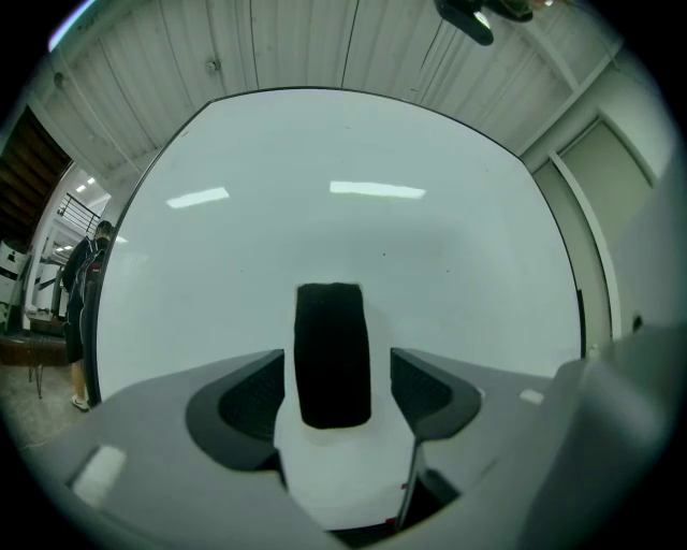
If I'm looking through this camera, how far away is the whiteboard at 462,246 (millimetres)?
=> roughly 177 mm
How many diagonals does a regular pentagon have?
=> A regular pentagon has five diagonals.
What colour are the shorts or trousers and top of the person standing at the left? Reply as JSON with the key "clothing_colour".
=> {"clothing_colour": "black"}
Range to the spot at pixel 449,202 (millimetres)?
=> roughly 196 mm
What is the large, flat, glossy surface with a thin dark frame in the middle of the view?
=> It is a whiteboard.
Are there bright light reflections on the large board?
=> Yes, there are.
